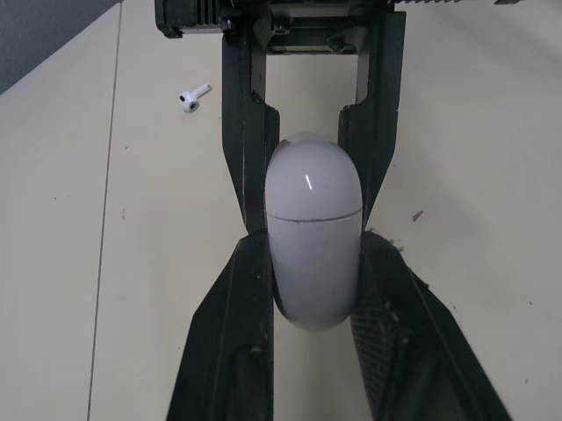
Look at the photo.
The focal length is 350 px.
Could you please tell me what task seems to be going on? Gripping or handling a small case
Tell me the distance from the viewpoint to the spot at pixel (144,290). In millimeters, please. 230mm.
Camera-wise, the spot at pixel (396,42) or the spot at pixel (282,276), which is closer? The spot at pixel (282,276).
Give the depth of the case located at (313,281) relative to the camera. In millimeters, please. 74mm.
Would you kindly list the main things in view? Rounded pale case, small white earbud-like item, dark gripper parts, light surface
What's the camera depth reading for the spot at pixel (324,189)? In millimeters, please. 71mm.
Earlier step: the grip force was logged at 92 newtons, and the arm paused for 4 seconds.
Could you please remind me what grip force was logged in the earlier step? The logged grip force was 92 newtons.
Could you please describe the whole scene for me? A smooth, pale, rounded case with a seam across it is held between dark gripper fingers above a light surface. A small white item with a stem, which looks like an earbud, lies on the surface toward the upper left. A thin dark line runs down the left side of the surface, and there are a few small specks on it.
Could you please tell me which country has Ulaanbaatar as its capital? Mongolia
